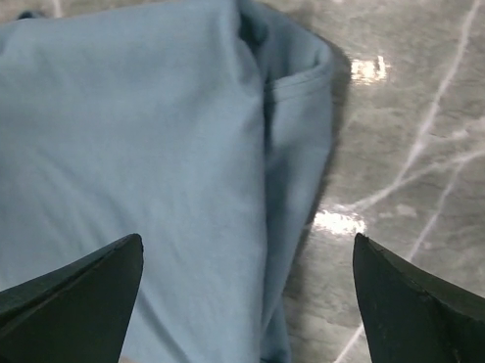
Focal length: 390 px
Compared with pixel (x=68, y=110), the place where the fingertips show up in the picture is lower.
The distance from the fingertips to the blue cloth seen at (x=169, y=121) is 8.3 cm.
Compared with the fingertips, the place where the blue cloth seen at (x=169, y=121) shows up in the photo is higher.
